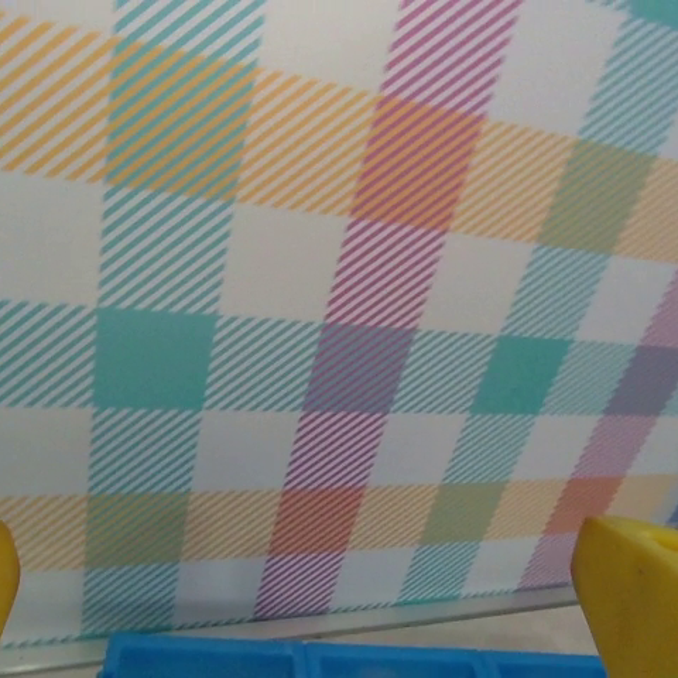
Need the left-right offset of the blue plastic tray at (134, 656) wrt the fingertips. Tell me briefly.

Just about 11.6 cm to the left.

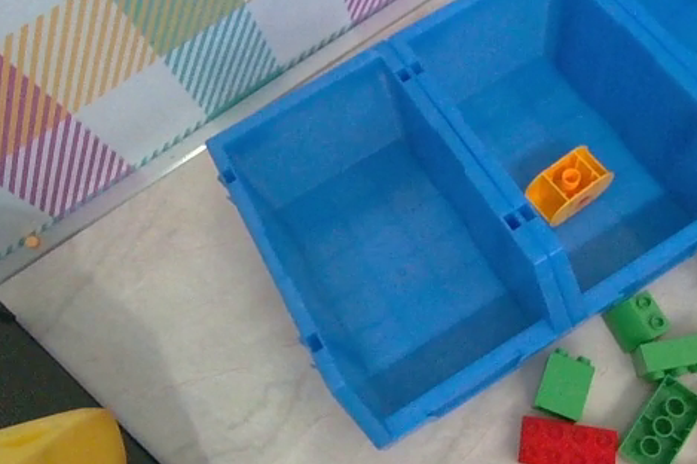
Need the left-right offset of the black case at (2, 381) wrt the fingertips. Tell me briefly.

Just about 26.0 cm to the left.

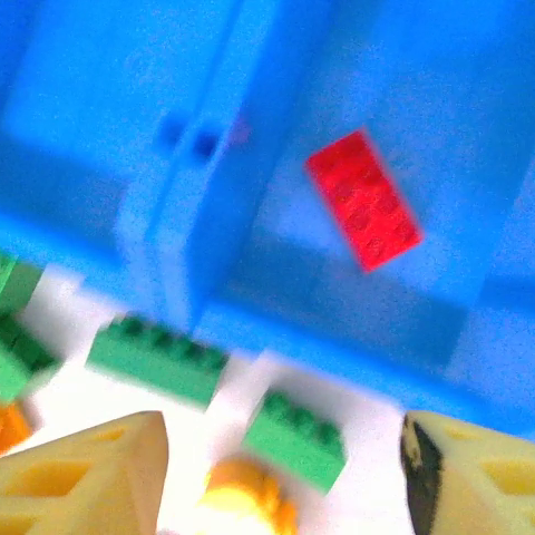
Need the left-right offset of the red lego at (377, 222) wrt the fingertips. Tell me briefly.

Just about 4.7 cm to the right.

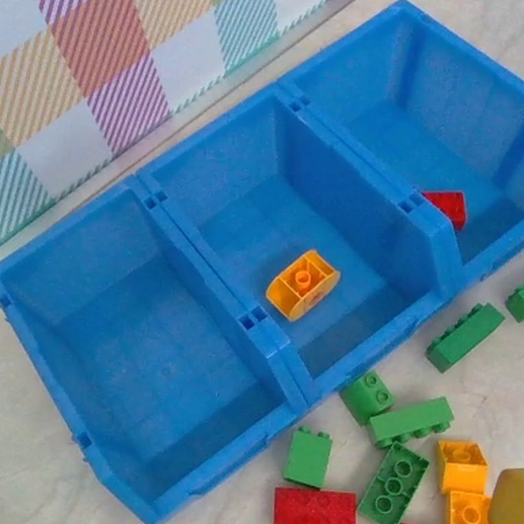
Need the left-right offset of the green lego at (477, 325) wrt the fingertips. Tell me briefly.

Just about 21.8 cm to the right.

